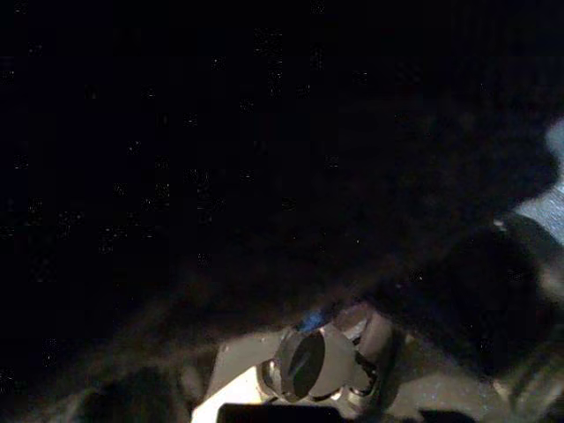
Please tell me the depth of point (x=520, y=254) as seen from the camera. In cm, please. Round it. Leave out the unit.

7

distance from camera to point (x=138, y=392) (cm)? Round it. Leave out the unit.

7

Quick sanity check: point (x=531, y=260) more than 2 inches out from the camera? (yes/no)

yes

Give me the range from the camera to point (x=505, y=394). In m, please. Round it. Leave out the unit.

0.08

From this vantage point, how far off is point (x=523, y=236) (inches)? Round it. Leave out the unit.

3

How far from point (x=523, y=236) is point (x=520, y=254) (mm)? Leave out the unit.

4

